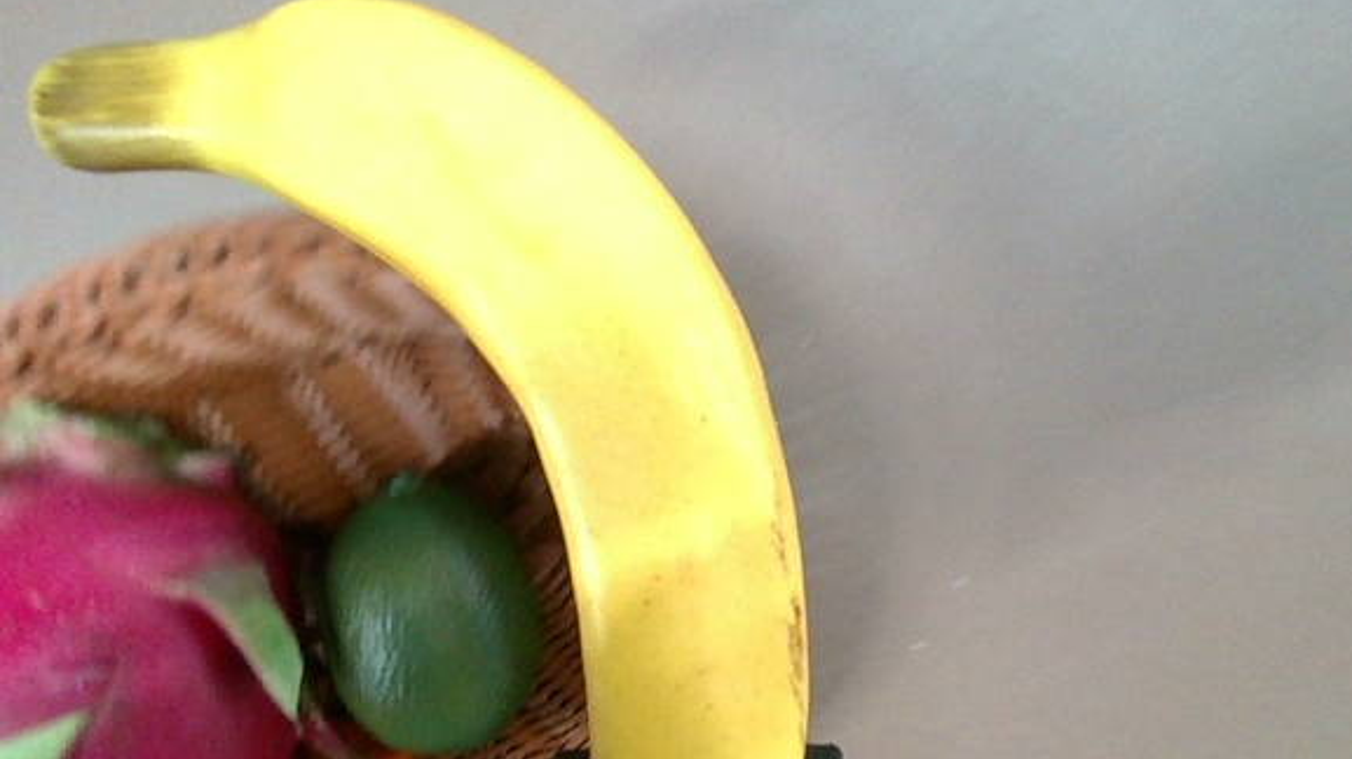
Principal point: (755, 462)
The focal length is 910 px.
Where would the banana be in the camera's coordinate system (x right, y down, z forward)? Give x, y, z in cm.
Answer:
(-5.0, -4.7, 12.3)
